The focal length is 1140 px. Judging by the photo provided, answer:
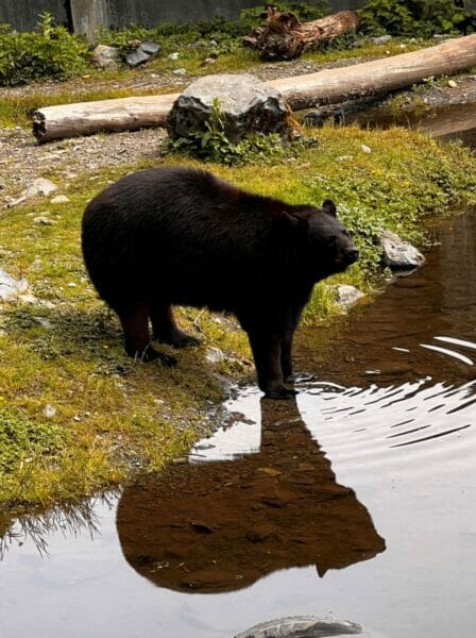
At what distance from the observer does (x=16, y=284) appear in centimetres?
880

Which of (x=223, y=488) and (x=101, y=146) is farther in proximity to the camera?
(x=101, y=146)

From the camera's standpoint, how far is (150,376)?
7.86 m

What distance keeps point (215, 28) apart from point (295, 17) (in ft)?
8.97

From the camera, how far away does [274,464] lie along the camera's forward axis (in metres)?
6.81

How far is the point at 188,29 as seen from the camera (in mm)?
22656

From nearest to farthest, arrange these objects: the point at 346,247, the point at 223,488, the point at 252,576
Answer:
1. the point at 252,576
2. the point at 223,488
3. the point at 346,247

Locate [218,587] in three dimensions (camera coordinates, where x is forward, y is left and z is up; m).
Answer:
(5.32, 0.09, -1.25)

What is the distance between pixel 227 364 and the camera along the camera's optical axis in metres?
8.42

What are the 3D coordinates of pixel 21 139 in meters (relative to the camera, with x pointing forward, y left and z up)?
(14.81, 2.81, 2.33)

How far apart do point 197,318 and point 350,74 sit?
346 inches

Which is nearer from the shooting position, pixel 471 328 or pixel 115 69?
pixel 471 328

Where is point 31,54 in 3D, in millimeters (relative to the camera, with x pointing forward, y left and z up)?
(20125, 3655, 4670)

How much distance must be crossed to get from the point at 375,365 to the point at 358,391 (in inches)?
21.0

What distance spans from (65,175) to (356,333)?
4891 mm

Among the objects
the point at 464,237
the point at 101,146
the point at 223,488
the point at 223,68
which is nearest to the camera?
the point at 223,488

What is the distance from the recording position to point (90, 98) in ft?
57.1

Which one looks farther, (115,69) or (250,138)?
(115,69)

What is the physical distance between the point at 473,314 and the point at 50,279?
134 inches

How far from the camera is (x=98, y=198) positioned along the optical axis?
7.93 metres

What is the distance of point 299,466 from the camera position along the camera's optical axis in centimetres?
674

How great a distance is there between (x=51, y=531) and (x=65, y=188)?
21.2 ft

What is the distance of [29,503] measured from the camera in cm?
636
